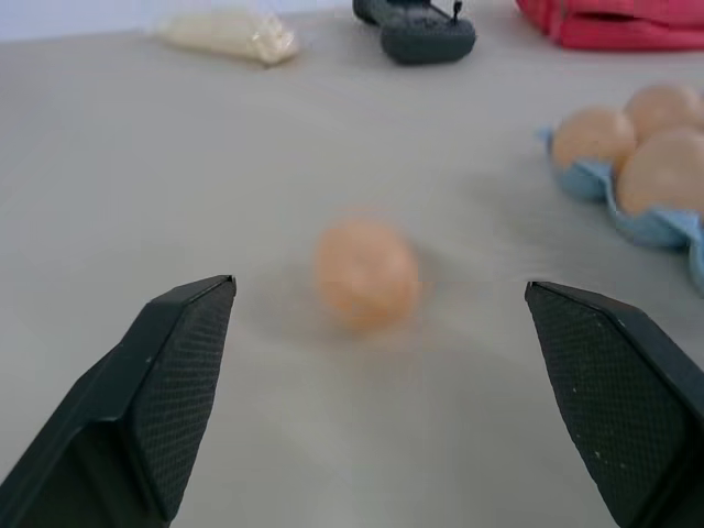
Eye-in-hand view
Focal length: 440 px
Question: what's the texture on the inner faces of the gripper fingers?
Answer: They have a fine grid-like, bumpy texture.

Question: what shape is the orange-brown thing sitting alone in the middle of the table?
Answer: It's rounded, like an egg.

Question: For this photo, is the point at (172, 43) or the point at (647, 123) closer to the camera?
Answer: point at (647, 123)

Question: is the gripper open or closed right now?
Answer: The gripper is open, with a wide gap between its two fingers.

